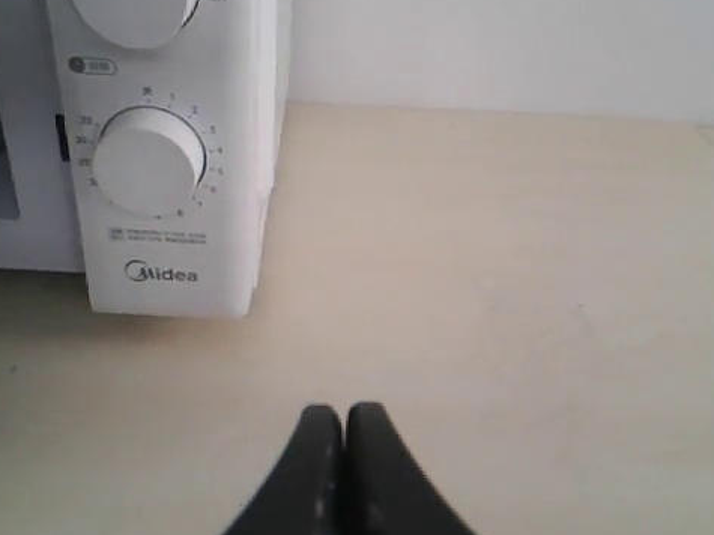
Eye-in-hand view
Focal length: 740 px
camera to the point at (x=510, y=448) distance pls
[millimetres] around 358 millimetres
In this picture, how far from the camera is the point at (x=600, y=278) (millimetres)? around 480 millimetres
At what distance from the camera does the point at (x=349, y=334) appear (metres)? around 0.42 metres
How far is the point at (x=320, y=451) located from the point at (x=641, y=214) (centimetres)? around 51 centimetres
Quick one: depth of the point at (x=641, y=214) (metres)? around 0.55 metres
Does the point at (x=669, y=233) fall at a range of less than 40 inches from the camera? yes
